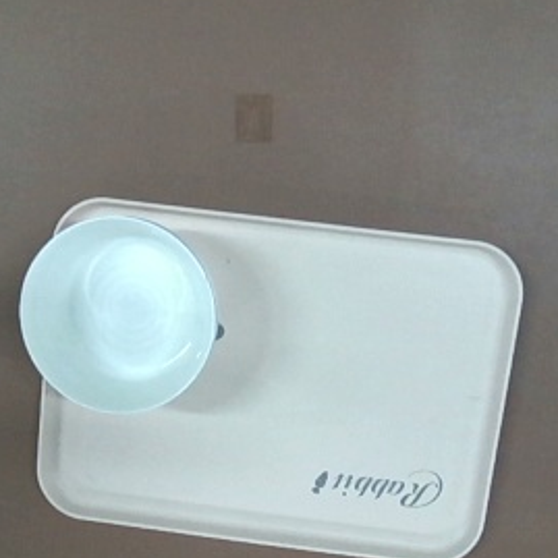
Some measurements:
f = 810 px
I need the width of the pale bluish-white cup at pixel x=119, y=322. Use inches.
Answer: 4.6
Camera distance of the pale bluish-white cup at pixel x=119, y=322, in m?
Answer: 0.526
